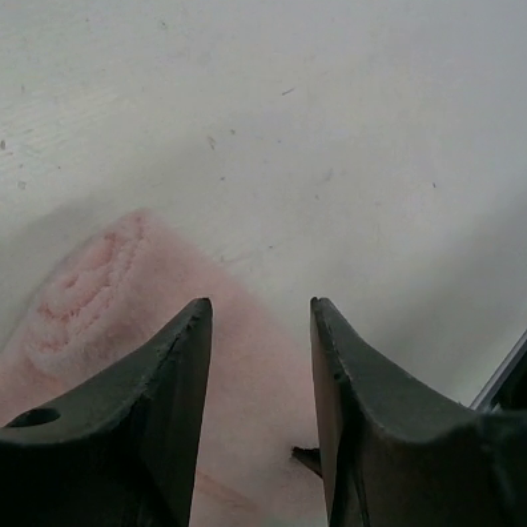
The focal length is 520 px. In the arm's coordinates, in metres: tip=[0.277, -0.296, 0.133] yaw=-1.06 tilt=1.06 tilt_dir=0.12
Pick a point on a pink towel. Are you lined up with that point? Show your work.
Pink towel: pixel (115, 293)
Where the gripper would land if lowered straight down: (142, 290)
Error right in the picture ≈ -0.012 m
Error up in the picture ≈ 0.000 m
Picture right, in the arm's axes = (cos(yaw), sin(yaw)) = (cos(-1.06), sin(-1.06)) = (0.489, -0.872)
Picture up, in the arm's axes = (-sin(yaw), cos(yaw)) = (0.872, 0.489)
Move = error right × picture right + error up × picture up = -0.012 × (0.489, -0.872) + 0.000 × (0.872, 0.489) = (-0.006, 0.010) m
Target = tip + move = (0.277, -0.296) + (-0.006, 0.010) = (0.271, -0.286) m
Distance to move = √((-0.006)² + 0.010²) = 0.012 m
Lined up (within 0.02 m)? 0.012 < 0.02, so yes
